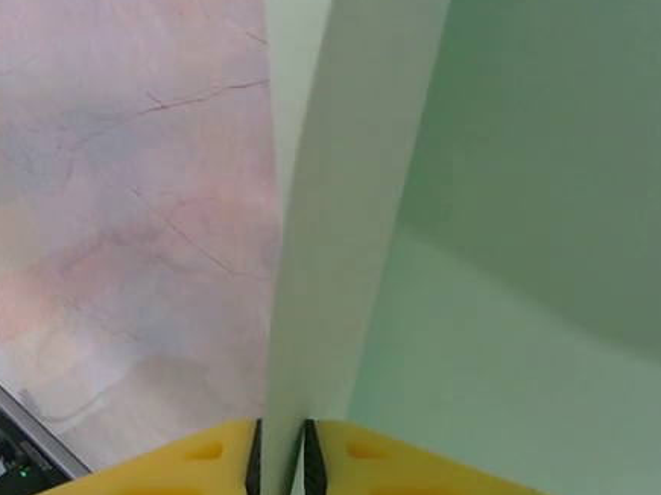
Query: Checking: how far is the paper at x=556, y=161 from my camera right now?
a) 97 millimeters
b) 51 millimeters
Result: a
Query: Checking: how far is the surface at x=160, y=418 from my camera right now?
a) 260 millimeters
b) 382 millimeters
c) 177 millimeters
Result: a
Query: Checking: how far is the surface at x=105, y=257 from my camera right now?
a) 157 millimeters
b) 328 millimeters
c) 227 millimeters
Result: c
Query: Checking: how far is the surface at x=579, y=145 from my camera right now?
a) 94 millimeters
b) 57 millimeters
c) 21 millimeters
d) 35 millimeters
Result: a
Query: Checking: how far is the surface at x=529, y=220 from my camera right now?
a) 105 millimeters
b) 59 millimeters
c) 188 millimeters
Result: a
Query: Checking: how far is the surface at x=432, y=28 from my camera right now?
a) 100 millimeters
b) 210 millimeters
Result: a
